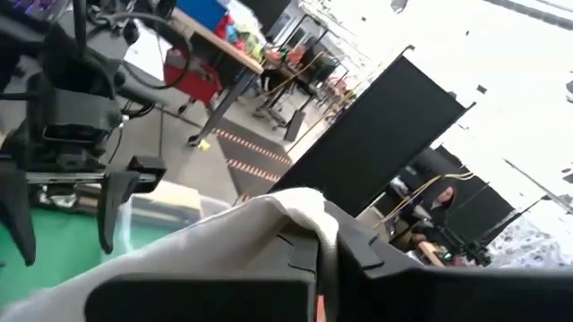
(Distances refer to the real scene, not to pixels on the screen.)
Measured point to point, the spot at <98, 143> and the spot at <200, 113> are 3.27 metres apart.
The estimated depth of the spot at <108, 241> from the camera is 0.27 metres.
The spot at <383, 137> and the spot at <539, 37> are 3.15 metres apart.
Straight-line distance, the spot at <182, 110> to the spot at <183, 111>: 0.02 metres.
